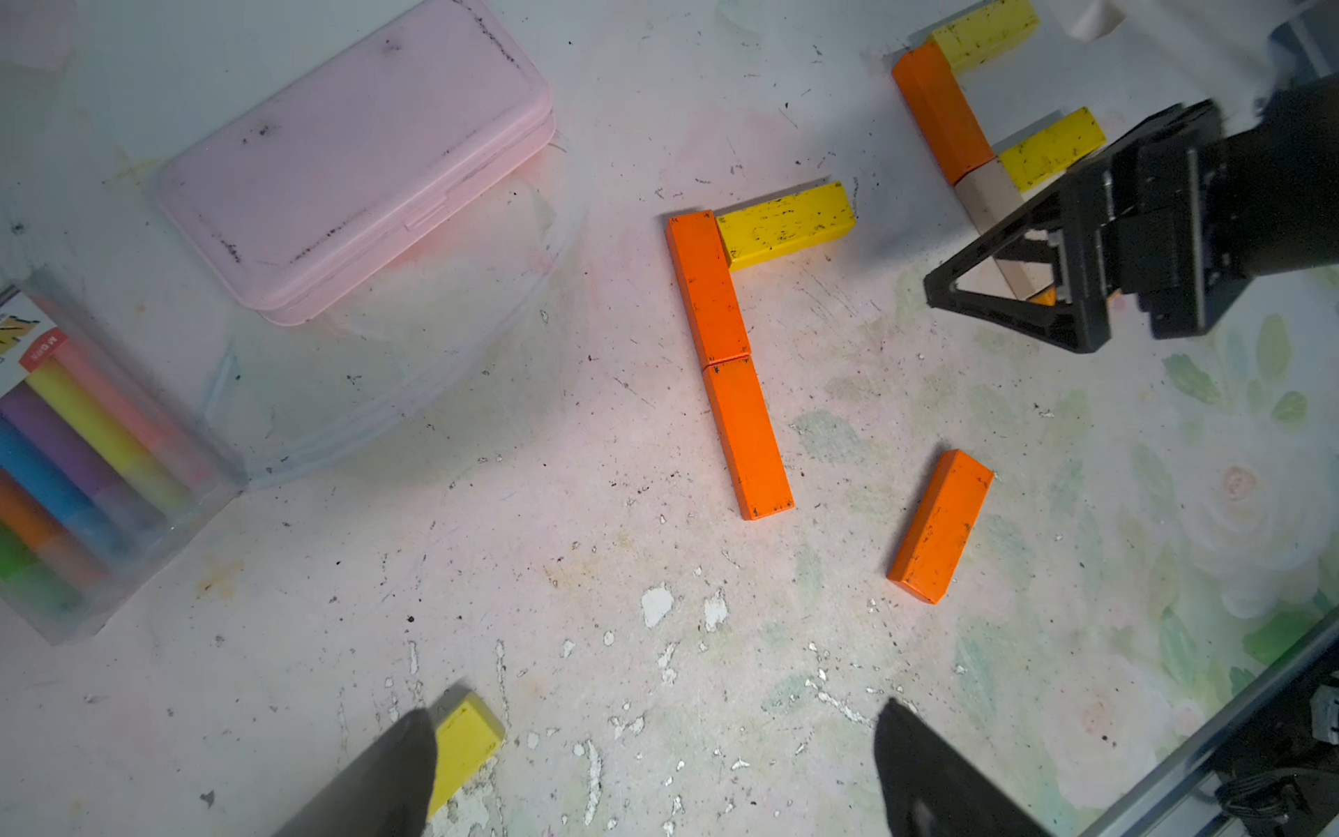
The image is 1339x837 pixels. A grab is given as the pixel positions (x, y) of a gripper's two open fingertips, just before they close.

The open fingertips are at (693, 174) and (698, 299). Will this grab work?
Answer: No

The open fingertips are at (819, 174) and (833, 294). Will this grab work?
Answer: No

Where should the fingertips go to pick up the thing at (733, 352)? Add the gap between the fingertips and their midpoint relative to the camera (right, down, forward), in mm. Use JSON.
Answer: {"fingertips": [[684, 372], [762, 353]], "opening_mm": 51, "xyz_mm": [43, -48, 289]}

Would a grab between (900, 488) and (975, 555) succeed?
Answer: Yes

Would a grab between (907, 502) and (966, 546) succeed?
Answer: Yes

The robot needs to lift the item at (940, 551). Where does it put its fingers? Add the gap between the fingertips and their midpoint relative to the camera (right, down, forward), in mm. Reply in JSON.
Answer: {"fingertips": [[903, 504], [969, 548]], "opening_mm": 52, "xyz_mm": [180, 47, 298]}

